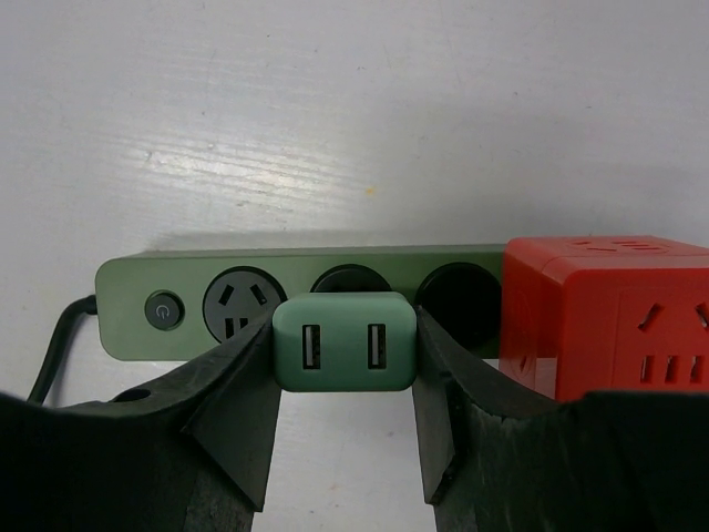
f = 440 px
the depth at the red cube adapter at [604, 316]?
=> ~121mm
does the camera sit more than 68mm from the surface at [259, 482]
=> yes
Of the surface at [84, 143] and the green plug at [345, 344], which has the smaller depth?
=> the green plug at [345, 344]
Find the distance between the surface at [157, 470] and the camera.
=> ~59mm
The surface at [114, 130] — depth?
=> ~204mm
